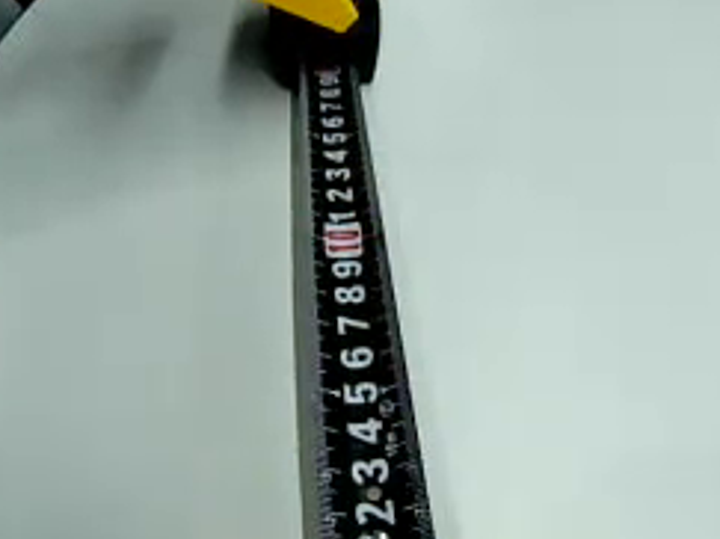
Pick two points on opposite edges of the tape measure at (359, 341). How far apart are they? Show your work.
Real size ≈ 2.3 cm
Endpoints: (301, 351), (398, 335)
Size in pixels = √((398 - 301)² + (351 - 335)²) = 98 px
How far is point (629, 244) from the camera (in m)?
0.194
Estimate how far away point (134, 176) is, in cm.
21.7
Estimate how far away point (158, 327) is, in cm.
17.2
